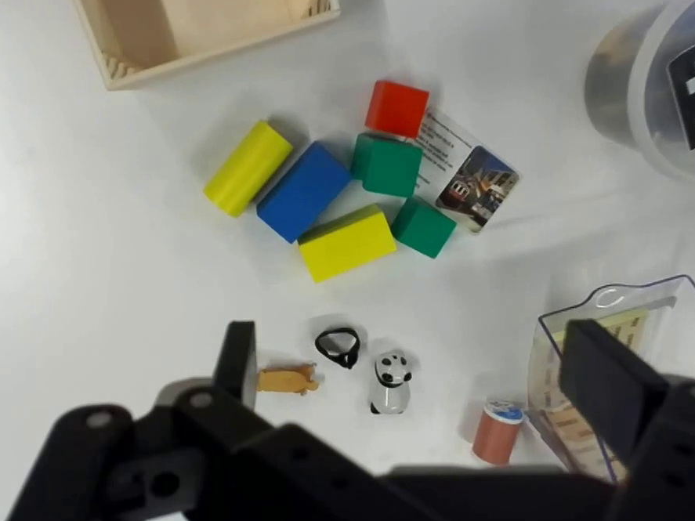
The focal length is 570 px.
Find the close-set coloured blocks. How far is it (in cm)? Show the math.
Pixel: (319, 179)
Opposite edges: (272, 228), (335, 157)
Size in the image = √((335 − 272)² + (228 − 157)²) = 95 px
True size ≈ 6.0 cm
Depth = focal length × true size / size in the image = 570 × 6.0 / 95 = 36.0 cm
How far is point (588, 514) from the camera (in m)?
0.085
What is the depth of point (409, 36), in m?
0.368
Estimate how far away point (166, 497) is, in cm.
11.6
